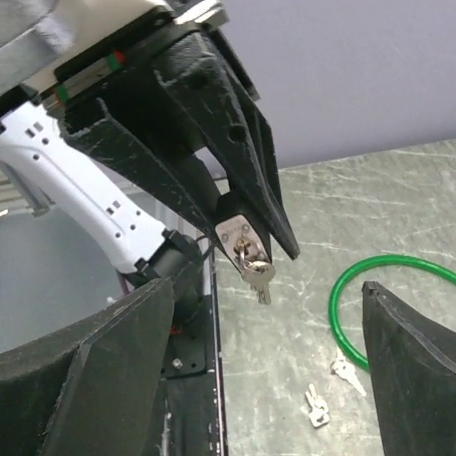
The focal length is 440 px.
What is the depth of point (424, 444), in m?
0.082
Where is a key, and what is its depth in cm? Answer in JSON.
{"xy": [343, 368], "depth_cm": 54.5}
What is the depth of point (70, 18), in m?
0.113
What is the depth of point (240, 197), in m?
0.208
